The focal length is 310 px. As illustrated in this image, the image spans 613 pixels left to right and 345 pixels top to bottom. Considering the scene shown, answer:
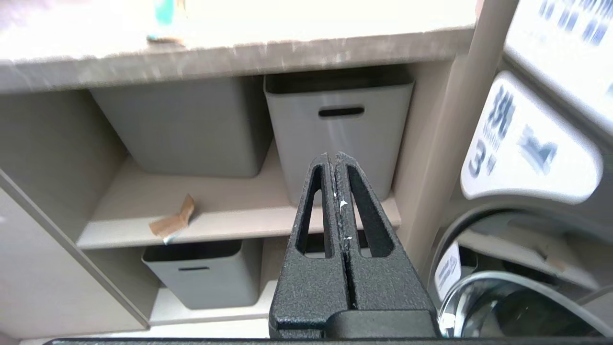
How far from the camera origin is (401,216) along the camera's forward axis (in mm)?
665

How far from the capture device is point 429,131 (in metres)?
0.48

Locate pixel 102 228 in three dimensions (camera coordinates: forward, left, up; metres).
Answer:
(0.706, 0.473, -0.127)

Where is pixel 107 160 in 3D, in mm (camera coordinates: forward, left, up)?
(800, 523, 32)

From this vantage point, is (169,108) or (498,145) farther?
(169,108)

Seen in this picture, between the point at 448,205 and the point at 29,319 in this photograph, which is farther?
the point at 29,319

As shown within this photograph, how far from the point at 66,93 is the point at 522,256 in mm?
873

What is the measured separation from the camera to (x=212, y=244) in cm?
93.0

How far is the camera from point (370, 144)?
58.3 centimetres

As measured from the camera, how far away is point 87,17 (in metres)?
0.47

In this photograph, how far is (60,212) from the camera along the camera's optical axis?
63.6 centimetres

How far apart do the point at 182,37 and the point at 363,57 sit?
21.4cm

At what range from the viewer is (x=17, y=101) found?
0.56 metres

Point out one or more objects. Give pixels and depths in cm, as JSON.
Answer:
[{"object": "grey tubs", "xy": [341, 132], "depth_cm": 55.7}]

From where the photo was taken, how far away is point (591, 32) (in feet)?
0.68

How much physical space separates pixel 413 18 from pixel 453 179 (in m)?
0.27

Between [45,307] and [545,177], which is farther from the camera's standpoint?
[45,307]

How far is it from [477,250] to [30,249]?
2.752ft
